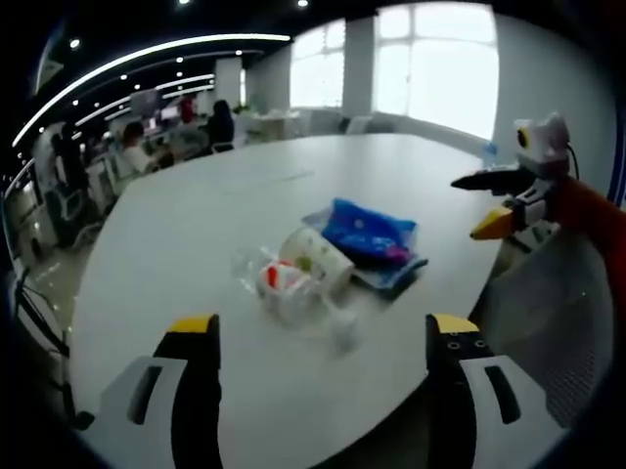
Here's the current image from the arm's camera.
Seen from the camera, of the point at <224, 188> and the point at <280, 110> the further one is the point at <280, 110>.
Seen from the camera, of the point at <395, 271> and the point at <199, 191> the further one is the point at <199, 191>.
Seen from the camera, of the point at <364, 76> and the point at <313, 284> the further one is the point at <364, 76>.
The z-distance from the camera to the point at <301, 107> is 375 cm.
